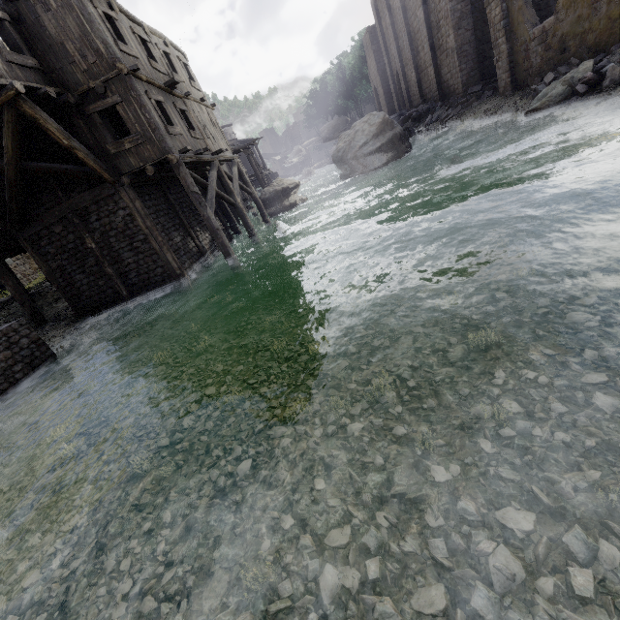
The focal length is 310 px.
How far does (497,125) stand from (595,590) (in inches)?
742

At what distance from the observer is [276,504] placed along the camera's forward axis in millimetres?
3357

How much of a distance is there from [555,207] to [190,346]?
29.7 feet

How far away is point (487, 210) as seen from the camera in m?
8.24

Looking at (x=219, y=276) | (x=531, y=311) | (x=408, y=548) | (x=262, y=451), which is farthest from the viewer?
(x=219, y=276)

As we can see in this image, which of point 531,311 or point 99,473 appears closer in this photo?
point 531,311

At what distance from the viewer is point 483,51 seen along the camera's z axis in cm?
2167

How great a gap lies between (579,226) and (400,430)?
5509 millimetres

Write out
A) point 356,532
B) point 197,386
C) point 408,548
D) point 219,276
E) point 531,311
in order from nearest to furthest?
point 408,548 < point 356,532 < point 531,311 < point 197,386 < point 219,276

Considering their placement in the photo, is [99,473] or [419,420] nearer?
[419,420]

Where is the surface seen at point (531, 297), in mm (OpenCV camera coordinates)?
(3300, -181, 4621)

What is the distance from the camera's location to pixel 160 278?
42.7 feet

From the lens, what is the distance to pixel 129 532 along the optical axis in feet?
12.1

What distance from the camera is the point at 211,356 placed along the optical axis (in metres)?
6.93

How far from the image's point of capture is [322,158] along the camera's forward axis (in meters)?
52.6

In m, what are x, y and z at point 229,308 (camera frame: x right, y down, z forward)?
(-2.42, -0.04, 9.27)

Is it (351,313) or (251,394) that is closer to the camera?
(251,394)

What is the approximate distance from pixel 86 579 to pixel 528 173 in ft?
42.1

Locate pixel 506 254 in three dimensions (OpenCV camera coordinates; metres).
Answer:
(3.82, -1.08, 6.04)

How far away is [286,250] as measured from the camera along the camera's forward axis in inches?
508

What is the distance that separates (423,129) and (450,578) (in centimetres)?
2956

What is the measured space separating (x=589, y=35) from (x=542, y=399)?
18.5 meters

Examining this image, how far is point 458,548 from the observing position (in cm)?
246
